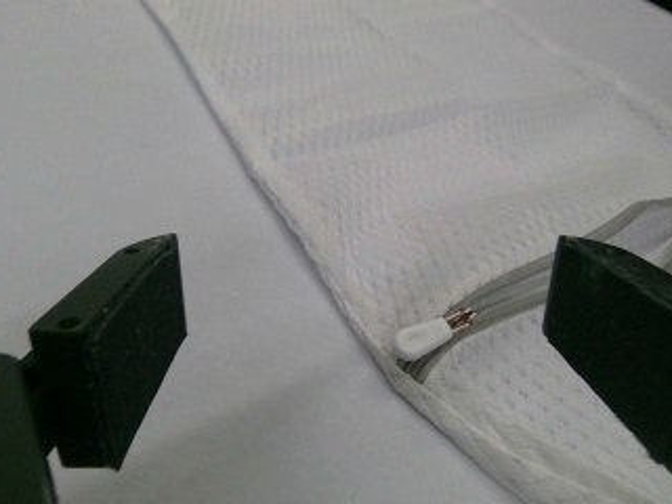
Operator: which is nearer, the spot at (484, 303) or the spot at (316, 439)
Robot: spot at (316, 439)
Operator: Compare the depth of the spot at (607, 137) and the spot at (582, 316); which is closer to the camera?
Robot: spot at (582, 316)
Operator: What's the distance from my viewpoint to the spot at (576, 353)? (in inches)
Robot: 3.7
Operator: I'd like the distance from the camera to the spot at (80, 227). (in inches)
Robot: 6.8
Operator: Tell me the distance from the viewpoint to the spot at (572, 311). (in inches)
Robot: 3.7
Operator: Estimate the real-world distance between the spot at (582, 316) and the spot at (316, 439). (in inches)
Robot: 3.4
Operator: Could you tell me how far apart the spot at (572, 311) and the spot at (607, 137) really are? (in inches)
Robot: 9.9
